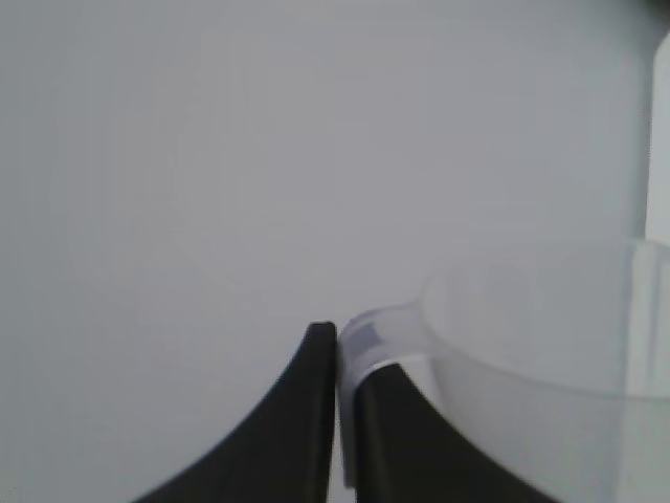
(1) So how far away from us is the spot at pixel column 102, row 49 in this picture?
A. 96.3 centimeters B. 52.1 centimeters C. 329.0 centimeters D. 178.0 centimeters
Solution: B. 52.1 centimeters
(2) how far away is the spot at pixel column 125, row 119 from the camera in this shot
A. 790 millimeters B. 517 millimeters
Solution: B. 517 millimeters
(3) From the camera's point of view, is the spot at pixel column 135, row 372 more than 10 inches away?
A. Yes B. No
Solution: A. Yes
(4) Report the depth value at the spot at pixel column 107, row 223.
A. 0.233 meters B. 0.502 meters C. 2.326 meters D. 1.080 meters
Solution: B. 0.502 meters
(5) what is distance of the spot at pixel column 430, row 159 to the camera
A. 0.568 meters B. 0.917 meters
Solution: A. 0.568 meters
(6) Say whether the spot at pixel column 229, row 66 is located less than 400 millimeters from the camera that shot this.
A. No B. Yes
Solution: A. No
